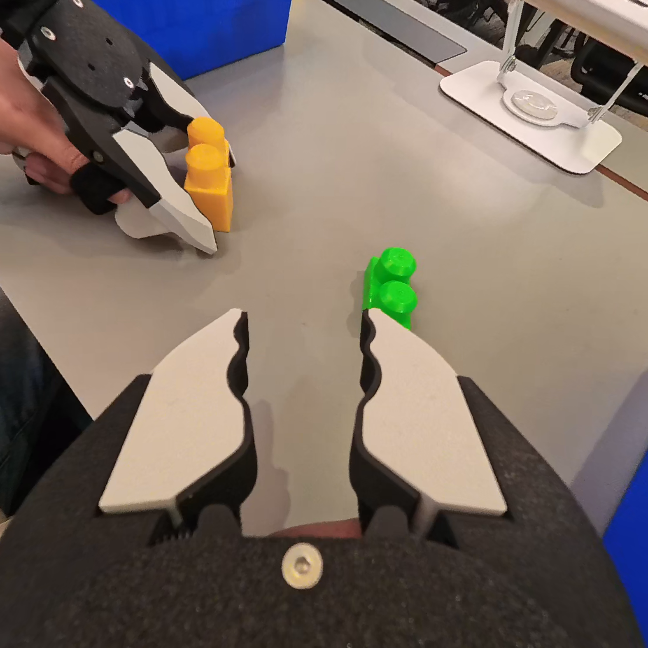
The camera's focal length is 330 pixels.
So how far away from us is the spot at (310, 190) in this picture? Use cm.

Close to 32.3 cm.

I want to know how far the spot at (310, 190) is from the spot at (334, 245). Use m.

I get 0.070 m.

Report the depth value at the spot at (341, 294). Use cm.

The depth is 26.8 cm.

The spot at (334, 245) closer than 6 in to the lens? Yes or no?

no

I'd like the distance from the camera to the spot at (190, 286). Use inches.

I'd say 9.6 in.

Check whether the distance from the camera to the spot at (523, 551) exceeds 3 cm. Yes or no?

yes

